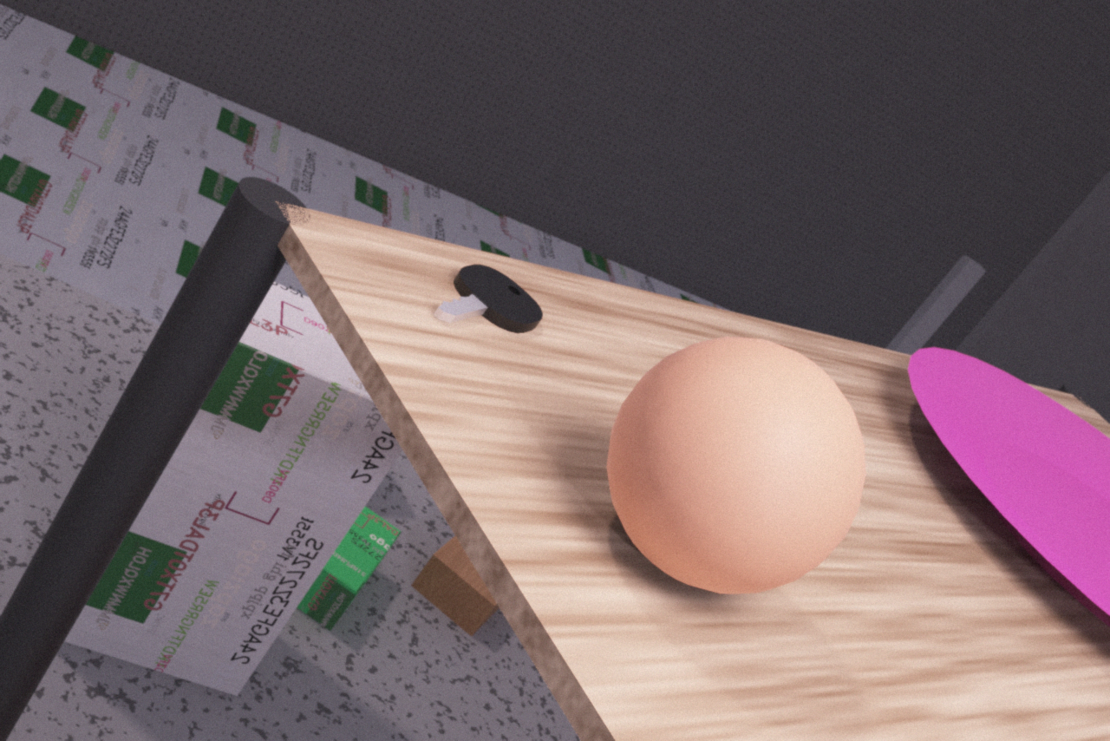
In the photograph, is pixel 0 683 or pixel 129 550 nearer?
pixel 0 683

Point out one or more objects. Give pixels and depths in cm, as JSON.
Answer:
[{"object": "ball", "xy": [736, 465], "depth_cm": 27.8}, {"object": "key", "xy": [491, 300], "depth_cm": 36.7}]

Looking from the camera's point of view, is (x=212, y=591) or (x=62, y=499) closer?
(x=212, y=591)

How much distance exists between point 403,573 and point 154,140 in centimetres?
249.1

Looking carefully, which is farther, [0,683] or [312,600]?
[312,600]

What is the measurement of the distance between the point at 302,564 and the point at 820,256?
392.6 cm

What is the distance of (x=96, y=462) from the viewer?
14.87 inches

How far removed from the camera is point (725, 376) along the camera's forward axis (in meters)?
0.286

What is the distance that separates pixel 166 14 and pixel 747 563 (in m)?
3.285

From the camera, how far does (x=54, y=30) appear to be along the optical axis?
3.218 m

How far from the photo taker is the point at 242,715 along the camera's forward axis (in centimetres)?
63.3

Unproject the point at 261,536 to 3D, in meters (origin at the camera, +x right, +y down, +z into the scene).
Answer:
(-0.126, 0.071, 0.591)

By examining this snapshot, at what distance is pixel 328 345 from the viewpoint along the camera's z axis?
575 millimetres

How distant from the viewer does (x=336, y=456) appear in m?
0.574

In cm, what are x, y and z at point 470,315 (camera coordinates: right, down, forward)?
(-2.2, -1.4, 35.7)

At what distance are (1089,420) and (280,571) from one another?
0.389 m

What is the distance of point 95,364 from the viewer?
78.1 centimetres

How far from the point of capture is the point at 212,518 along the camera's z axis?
582 millimetres
